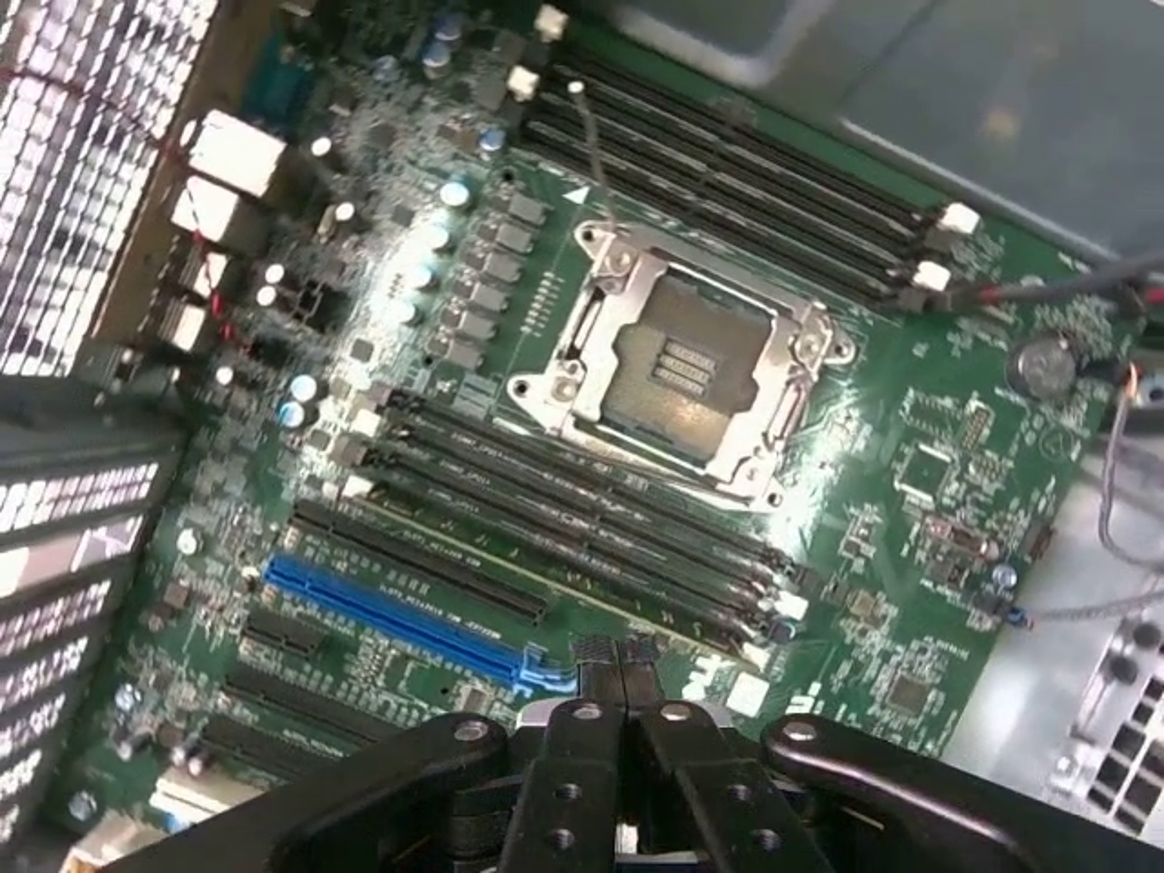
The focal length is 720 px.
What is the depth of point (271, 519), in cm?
24.3
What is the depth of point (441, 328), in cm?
24.0
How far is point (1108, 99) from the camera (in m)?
0.173
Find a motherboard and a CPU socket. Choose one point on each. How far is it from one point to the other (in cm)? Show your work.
Motherboard: at (588, 353), depth ≈ 23.7 cm
CPU socket: at (681, 373), depth ≈ 24.3 cm
Difference across the image ≈ 3.2 cm
Depth difference = 24.3 − 23.7 = 0.6 cm
Total distance = √(difference across the image² + depth difference²) = √(3.2² + 0.6²) = 3.3 cm
